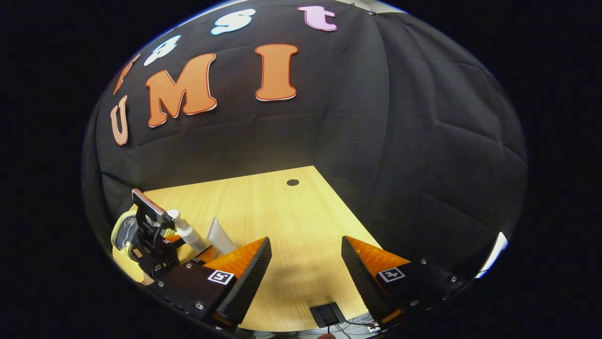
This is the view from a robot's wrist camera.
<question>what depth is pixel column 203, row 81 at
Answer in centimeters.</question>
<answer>40.1 cm</answer>
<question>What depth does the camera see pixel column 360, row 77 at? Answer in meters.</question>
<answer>0.549 m</answer>
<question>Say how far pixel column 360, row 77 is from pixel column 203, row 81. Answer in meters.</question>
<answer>0.711 m</answer>
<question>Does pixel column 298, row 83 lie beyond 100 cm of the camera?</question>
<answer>no</answer>
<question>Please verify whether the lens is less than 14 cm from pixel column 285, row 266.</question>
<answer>no</answer>
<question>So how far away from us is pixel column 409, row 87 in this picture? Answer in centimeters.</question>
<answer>45.4 cm</answer>
